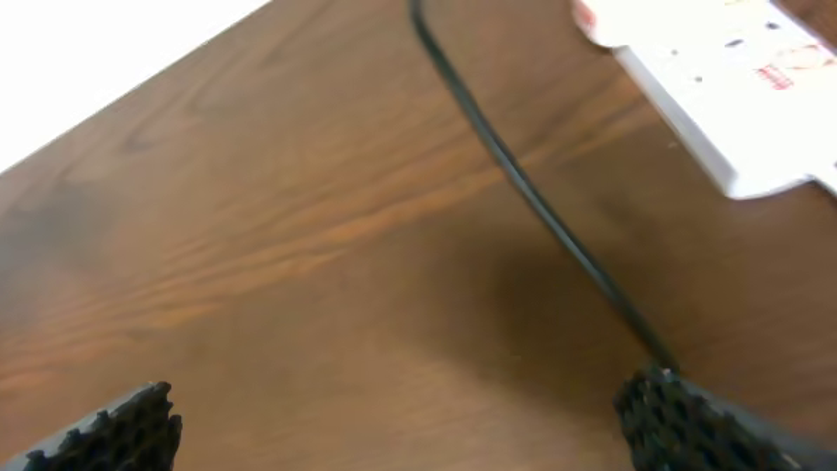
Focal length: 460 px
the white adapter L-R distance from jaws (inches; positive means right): +7
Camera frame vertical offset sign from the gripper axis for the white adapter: up
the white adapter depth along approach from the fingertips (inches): 6
